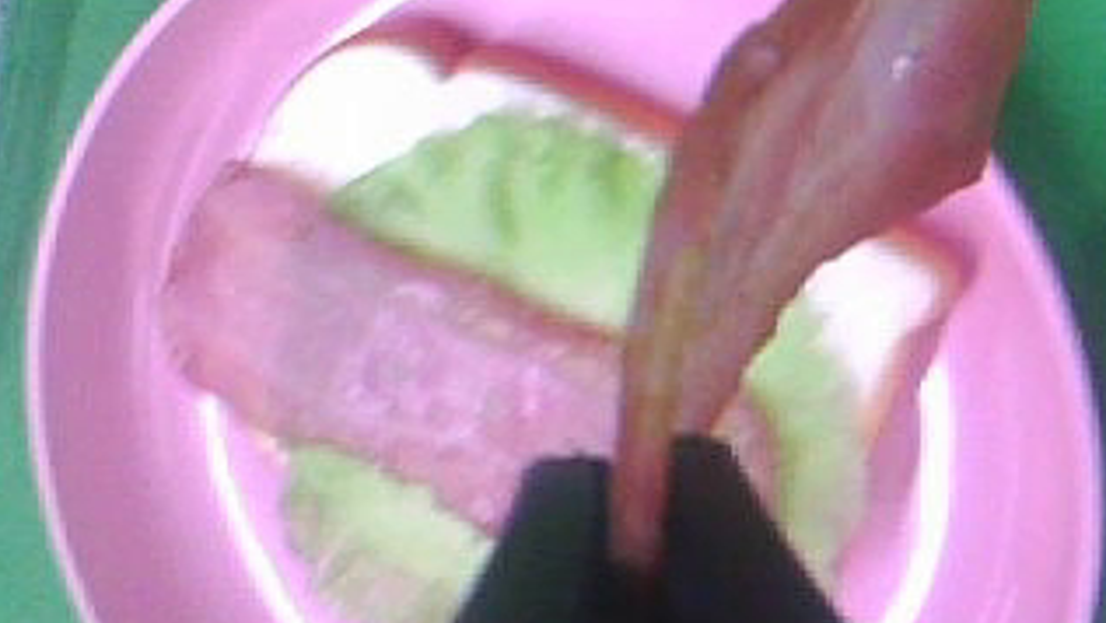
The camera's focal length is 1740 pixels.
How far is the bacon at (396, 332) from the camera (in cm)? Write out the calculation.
Physical span ≈ 4.0 cm
Edges: (340, 445), (431, 263)
Apparent span = √((431 − 340)² + (445 − 263)²) = 203 px
Distance = focal length × physical span ÷ apparent span = 1740 × 4.0 ÷ 203 = 34.3 cm
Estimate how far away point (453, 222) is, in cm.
32.1
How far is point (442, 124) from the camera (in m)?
0.323
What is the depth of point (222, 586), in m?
0.363
